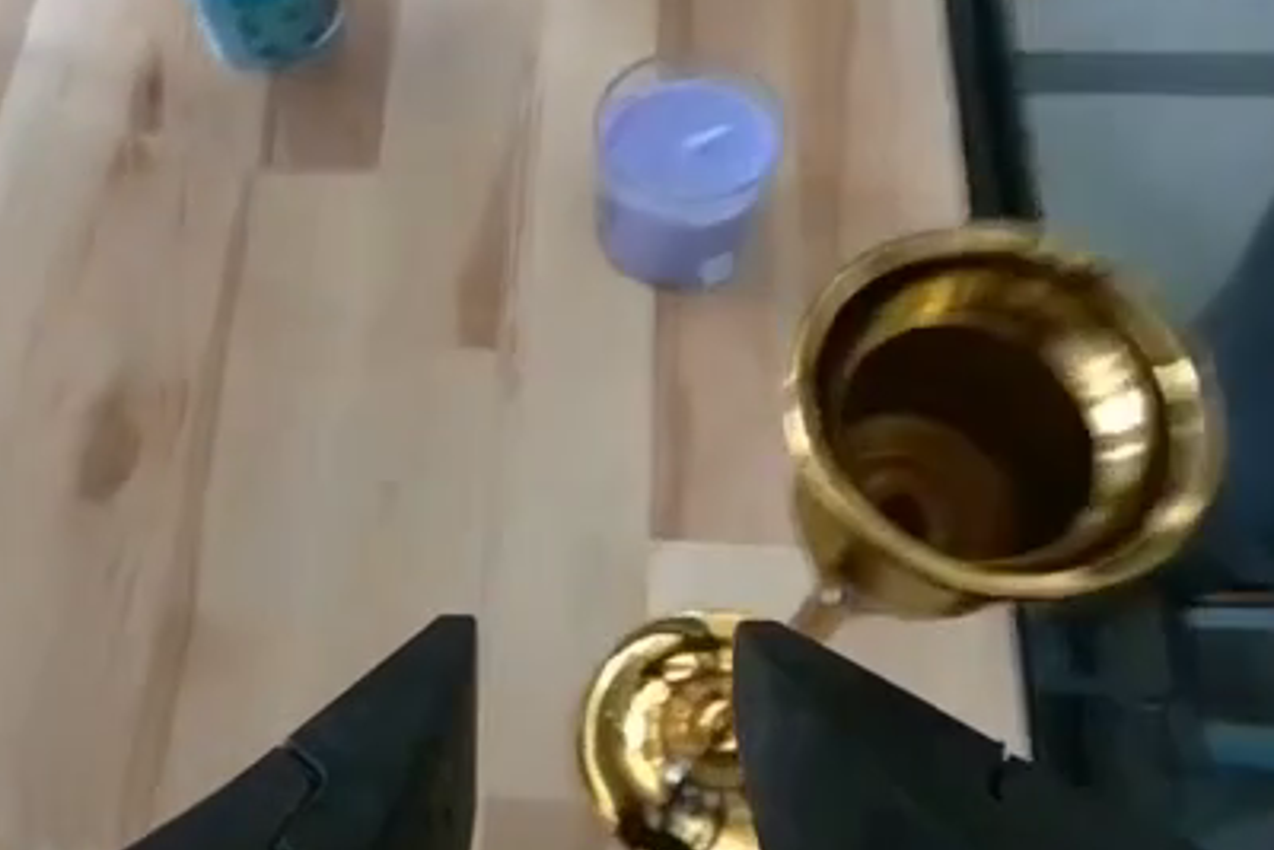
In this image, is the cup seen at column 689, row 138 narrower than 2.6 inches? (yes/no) yes
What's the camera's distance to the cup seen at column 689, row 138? 28.8 centimetres
